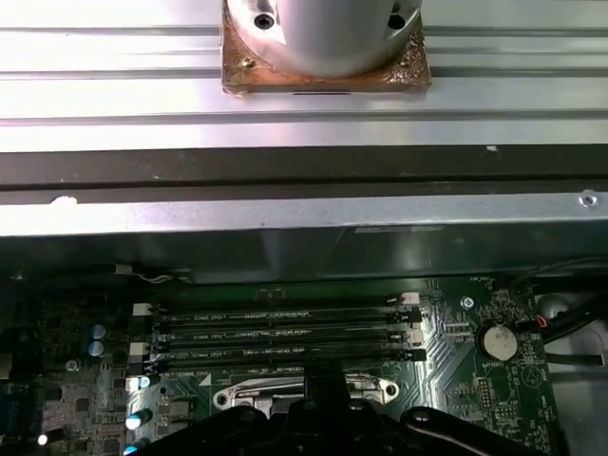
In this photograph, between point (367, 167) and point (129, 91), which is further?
point (129, 91)

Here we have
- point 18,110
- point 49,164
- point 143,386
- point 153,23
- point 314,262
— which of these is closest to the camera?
point 49,164

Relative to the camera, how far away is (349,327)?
0.22 meters

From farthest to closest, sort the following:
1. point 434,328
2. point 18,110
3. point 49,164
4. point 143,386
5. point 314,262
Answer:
point 18,110, point 434,328, point 143,386, point 314,262, point 49,164

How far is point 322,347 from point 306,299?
2.8 centimetres

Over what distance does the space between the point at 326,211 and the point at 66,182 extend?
0.06m

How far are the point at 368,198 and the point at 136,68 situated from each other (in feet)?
0.89

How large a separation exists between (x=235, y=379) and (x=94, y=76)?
0.24 meters

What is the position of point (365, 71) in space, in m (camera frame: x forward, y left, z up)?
(0.281, -0.047, 0.120)

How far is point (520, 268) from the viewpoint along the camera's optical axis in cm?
21.8

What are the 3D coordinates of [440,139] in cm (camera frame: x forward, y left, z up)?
(28.2, -10.4, 7.0)

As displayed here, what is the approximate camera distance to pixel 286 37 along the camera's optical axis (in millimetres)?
256

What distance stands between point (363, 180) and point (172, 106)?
0.24 meters

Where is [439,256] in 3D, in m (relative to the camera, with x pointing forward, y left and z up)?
(0.175, -0.064, -0.012)

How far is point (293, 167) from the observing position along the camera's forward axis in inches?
3.20

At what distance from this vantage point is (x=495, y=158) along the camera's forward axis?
85 mm

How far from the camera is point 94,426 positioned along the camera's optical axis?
0.653 feet

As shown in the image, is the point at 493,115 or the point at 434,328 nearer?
the point at 434,328

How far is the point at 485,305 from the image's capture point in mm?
228

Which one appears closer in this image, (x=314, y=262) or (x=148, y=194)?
(x=148, y=194)

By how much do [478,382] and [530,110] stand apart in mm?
212

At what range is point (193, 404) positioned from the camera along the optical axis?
204 mm

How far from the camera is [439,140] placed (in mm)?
282
